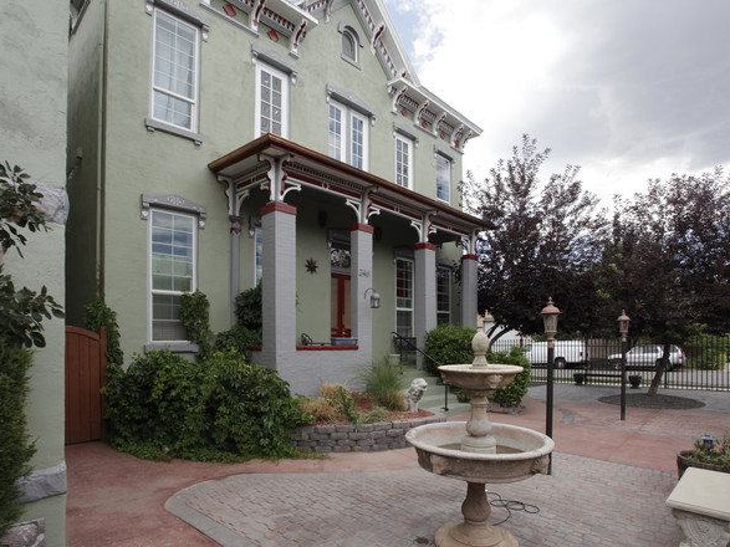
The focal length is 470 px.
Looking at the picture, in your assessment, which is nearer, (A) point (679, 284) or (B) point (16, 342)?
(B) point (16, 342)

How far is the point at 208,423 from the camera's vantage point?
7264 mm

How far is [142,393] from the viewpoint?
760 cm

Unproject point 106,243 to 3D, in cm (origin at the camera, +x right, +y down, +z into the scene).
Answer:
(-456, -54, 829)

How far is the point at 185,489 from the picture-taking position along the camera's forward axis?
5754 mm

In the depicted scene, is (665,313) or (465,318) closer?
(665,313)

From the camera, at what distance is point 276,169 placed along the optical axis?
29.9 feet

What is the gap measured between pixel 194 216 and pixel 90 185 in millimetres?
1908

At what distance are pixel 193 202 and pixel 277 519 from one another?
21.5ft

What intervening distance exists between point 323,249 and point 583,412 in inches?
304

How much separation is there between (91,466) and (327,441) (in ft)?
11.0

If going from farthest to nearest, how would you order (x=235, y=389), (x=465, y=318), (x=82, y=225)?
(x=465, y=318) → (x=82, y=225) → (x=235, y=389)

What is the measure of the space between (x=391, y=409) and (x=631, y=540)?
4863mm

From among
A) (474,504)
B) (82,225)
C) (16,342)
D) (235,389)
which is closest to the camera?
(16,342)

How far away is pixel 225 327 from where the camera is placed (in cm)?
971

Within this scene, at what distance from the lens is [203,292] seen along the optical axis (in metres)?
9.45

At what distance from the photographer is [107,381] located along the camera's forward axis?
809 centimetres

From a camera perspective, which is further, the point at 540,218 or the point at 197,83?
the point at 540,218

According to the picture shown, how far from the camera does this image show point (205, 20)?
9760mm

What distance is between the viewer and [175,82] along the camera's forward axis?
9.43m

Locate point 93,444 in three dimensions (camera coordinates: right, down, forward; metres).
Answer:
(-4.52, 2.85, 7.84)

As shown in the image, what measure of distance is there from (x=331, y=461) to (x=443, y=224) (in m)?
8.26

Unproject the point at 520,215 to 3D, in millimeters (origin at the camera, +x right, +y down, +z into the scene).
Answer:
(4923, -1830, 14715)
